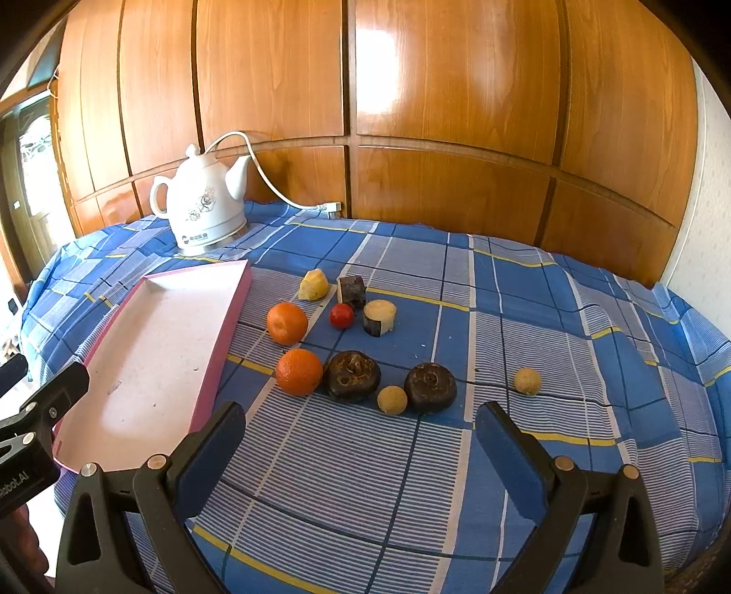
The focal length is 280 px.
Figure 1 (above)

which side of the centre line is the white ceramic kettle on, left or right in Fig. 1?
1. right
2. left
2. left
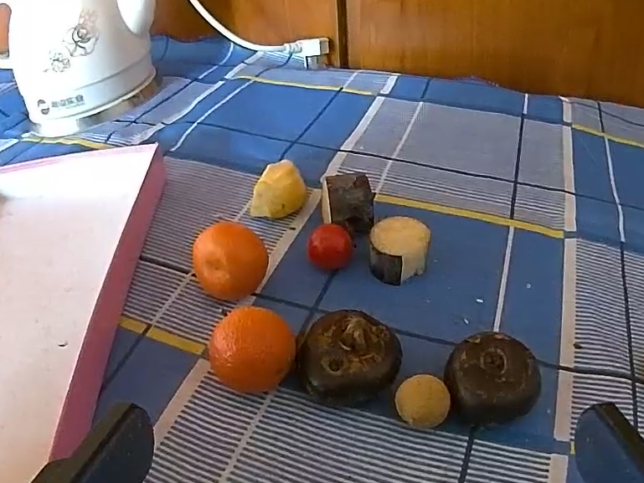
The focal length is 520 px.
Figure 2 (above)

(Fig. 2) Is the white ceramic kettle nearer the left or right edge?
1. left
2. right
1. left
